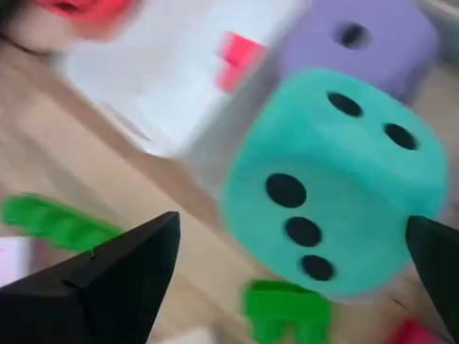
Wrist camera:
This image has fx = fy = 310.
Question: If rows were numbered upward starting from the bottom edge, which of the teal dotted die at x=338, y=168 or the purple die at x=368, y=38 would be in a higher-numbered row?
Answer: The purple die

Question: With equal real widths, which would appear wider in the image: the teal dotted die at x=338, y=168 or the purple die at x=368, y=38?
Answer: The teal dotted die

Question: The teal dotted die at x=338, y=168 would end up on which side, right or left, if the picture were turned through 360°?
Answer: Right

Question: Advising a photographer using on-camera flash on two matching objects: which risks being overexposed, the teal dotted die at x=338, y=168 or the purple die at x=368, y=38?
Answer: The teal dotted die

